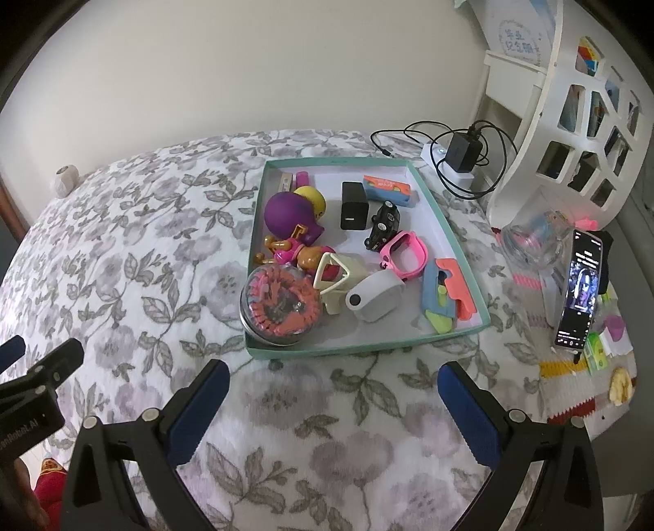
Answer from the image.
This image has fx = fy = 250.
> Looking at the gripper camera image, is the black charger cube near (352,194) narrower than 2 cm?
nope
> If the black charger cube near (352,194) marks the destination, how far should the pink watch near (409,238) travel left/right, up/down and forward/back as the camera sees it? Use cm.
6.6 cm left, then 5.0 cm up, then 0.5 cm back
